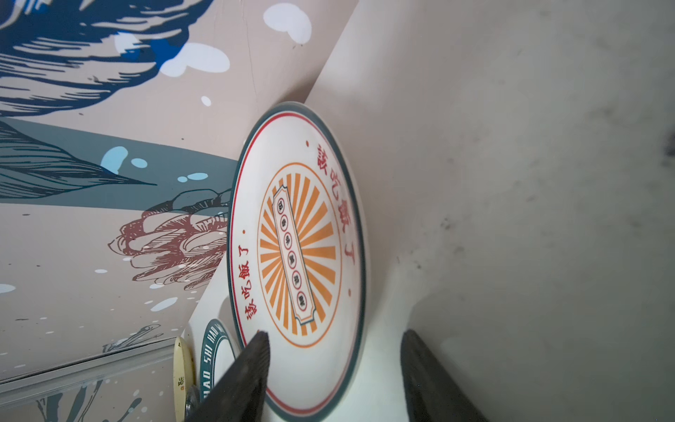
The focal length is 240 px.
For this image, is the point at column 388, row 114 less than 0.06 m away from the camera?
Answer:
No
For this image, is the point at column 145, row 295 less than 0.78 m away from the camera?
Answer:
Yes
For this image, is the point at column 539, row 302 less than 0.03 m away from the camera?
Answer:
No
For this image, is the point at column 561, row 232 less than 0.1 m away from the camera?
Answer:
Yes
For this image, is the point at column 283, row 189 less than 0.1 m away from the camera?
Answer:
No
